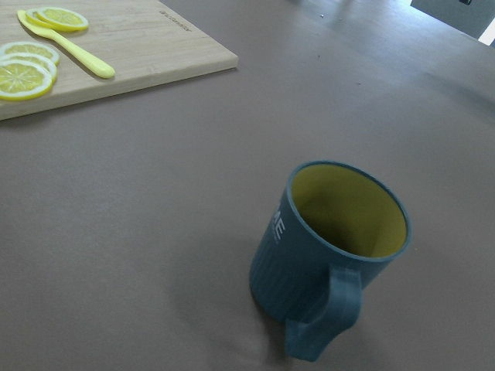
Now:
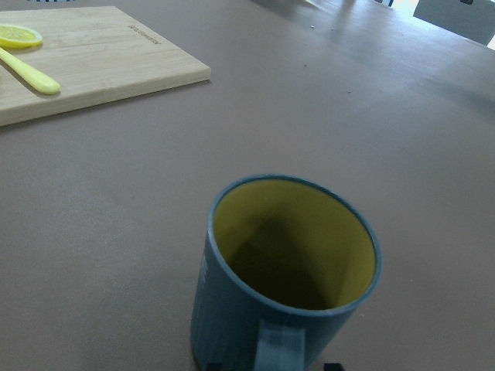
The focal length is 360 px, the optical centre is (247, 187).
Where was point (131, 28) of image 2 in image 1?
[162, 13]
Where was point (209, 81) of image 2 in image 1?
[236, 69]
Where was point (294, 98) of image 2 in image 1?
[311, 88]
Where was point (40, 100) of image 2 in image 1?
[99, 83]
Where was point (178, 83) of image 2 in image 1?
[210, 70]
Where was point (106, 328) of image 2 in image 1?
[185, 275]
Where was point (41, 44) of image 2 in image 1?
[87, 28]
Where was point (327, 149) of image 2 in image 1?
[343, 136]
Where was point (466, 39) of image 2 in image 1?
[462, 33]
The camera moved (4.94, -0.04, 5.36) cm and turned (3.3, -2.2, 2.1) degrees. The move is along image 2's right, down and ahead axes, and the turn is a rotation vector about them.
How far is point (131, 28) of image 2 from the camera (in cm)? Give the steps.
Match in image 1: (162, 13)
Lens distortion: small
Without the rotation = (162, 13) rotated by (-3.3, 2.2, -2.1) degrees = (173, 42)
Disparity in x = 173 - 131 = 42 px
Pixels from centre = 173 - 247 = -74 px
Depth = (focal length · move right - pixels from centre · move ahead) / disparity = (360 · 4.94 - (-74) · 5.36) / 42 = (1778.4 - (-396.64)) / 42 = 2175.04 / 42 = 51.8 cm
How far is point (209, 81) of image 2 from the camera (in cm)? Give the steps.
Match in image 1: (236, 69)
Lens distortion: small
Without the rotation = (236, 69) rotated by (-3.3, 2.2, -2.1) degrees = (246, 92)
Disparity in x = 246 - 209 = 37 px
Pixels from centre = 246 - 247 = -1 px
Depth = (focal length · move right - pixels from centre · move ahead) / disparity = (360 · 4.94 - (-1) · 5.36) / 37 = (1778.4 - (-5.36)) / 37 = 1783.76 / 37 = 48.2 cm
